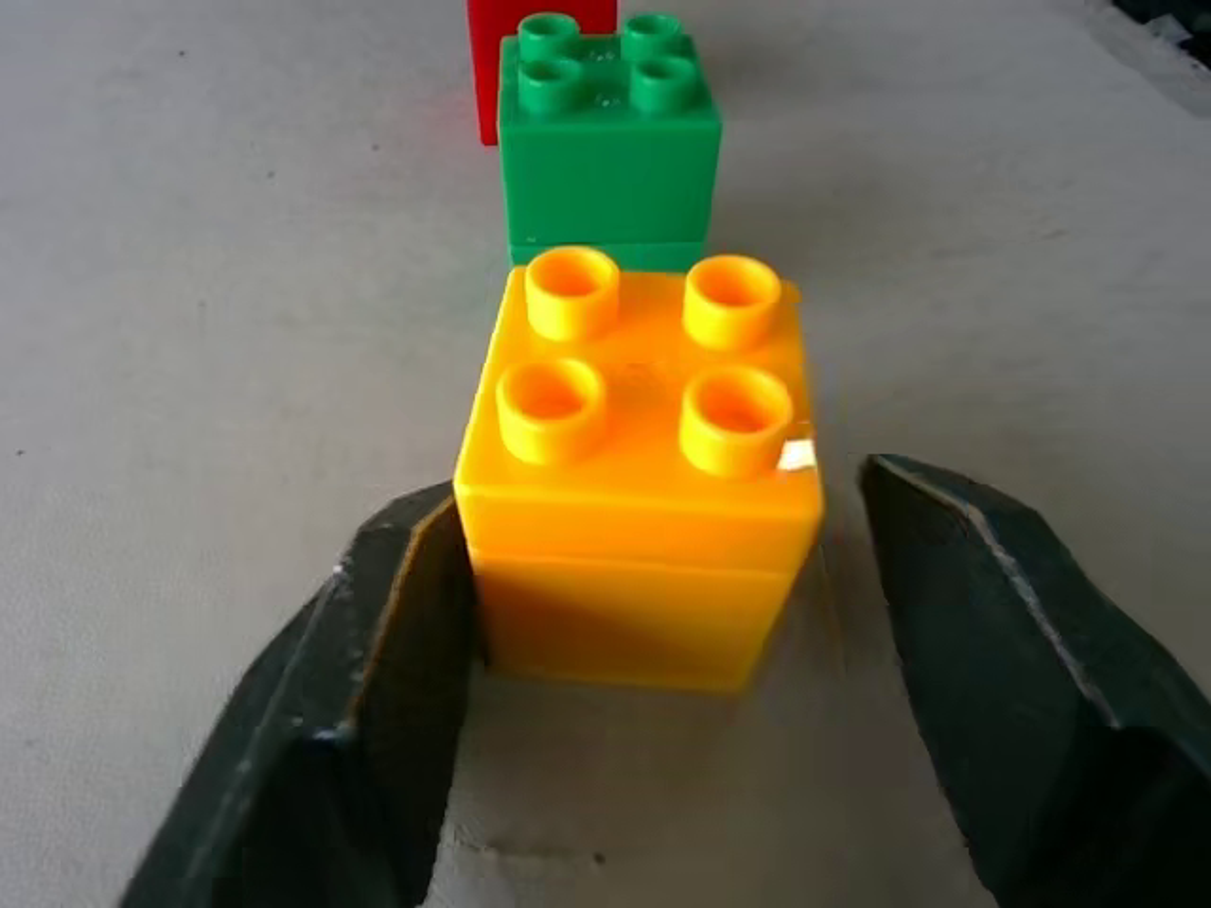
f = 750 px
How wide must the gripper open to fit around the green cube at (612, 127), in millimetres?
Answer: Maybe 30 mm.
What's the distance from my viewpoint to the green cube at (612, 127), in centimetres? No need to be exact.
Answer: Approximately 10 cm.
